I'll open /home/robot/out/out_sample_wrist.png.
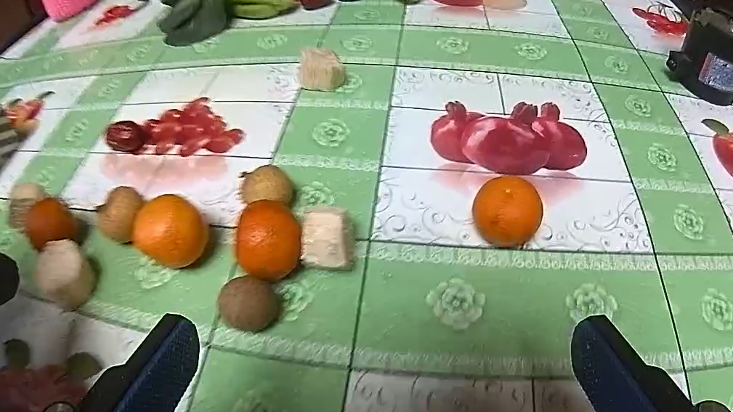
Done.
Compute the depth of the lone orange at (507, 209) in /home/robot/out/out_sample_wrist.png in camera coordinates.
Approximately 178 mm.
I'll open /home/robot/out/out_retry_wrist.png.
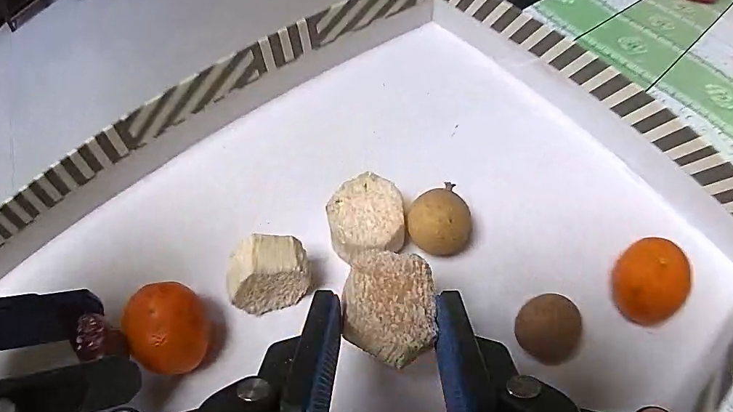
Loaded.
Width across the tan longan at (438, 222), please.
Approximately 23 mm.
